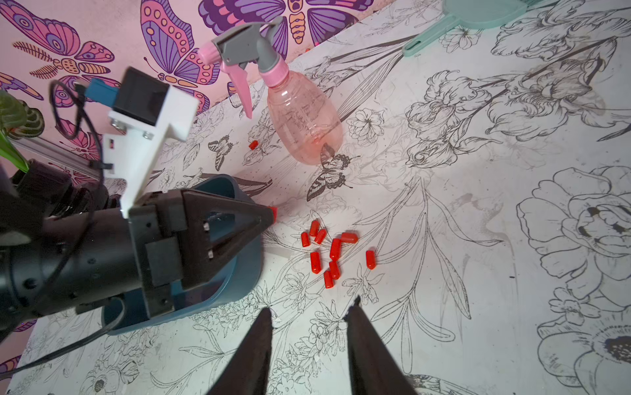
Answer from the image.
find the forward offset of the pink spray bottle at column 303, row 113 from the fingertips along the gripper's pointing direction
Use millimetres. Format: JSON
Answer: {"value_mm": 214}
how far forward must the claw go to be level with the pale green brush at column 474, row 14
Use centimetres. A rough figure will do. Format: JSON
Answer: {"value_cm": 32}
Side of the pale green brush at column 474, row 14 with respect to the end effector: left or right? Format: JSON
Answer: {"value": "right"}
